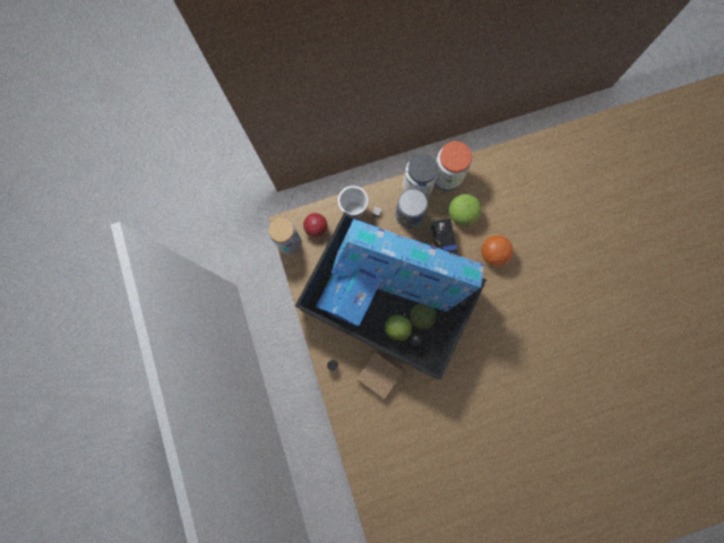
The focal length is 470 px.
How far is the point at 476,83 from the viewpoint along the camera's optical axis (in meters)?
1.683

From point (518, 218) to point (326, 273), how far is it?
1.760ft

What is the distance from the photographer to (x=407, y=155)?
2.077 m

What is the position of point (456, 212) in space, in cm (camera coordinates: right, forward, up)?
(24.2, 120.7, 15.2)

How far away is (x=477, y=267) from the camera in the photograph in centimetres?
103.2

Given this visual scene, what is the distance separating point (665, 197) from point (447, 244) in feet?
2.046

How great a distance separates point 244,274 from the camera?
199.0 centimetres

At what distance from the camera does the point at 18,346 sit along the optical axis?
194.5 centimetres

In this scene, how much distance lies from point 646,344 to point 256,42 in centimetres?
123.1

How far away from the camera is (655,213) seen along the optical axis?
1.268 meters

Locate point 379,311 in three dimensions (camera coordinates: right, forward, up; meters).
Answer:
(0.046, 1.225, -0.104)

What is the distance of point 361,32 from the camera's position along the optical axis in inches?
48.06

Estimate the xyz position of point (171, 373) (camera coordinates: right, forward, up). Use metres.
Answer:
(-0.425, 1.050, -0.228)

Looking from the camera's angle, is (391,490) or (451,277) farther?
(391,490)

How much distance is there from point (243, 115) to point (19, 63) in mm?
1523

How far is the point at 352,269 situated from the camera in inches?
43.16

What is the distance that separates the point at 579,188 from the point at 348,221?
64.0cm

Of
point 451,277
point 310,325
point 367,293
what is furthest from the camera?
point 310,325

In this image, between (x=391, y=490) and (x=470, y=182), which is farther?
(x=470, y=182)

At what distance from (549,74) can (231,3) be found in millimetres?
1286

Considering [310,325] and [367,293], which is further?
[310,325]

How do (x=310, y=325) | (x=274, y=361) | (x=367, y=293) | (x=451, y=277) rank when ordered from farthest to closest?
1. (x=274, y=361)
2. (x=310, y=325)
3. (x=367, y=293)
4. (x=451, y=277)

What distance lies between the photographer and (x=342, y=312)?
106.3 centimetres
